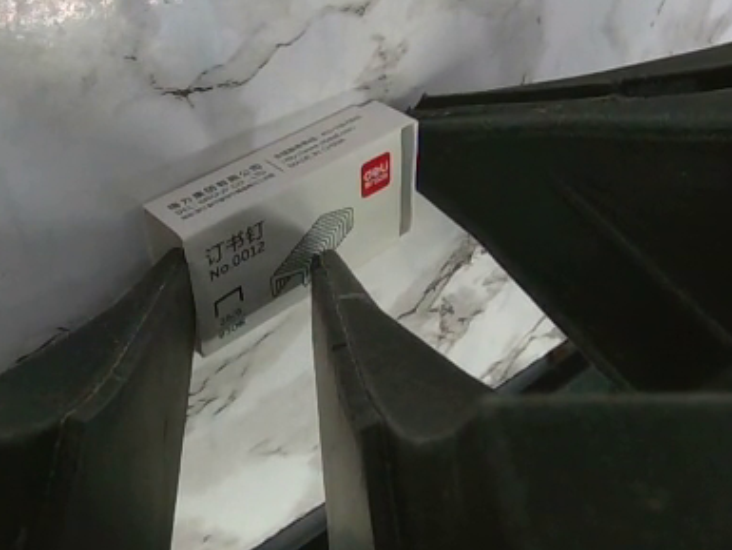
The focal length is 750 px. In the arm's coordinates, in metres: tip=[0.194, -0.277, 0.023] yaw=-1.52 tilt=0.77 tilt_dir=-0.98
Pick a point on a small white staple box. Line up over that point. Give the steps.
Small white staple box: at (327, 187)
Where the gripper would land: (252, 266)
Gap right in the image ≈ 0.017 m
Gap up in the image ≈ 0.014 m
Image right, in the arm's axes = (cos(yaw), sin(yaw)) = (cos(-1.52), sin(-1.52)) = (0.051, -0.999)
Image up, in the arm's axes = (-sin(yaw), cos(yaw)) = (0.999, 0.051)
Move = gap right · image right + gap up · image up = 0.017 · (0.051, -0.999) + 0.014 · (0.999, 0.051) = (0.015, -0.016) m
Target = tip + move = (0.194, -0.277) + (0.015, -0.016) = (0.209, -0.293) m
Length of the move = √(0.015² + (-0.016)²) = 0.022 m
Already lined up (within 0.02 m)? 0.022 ≥ 0.02, so no
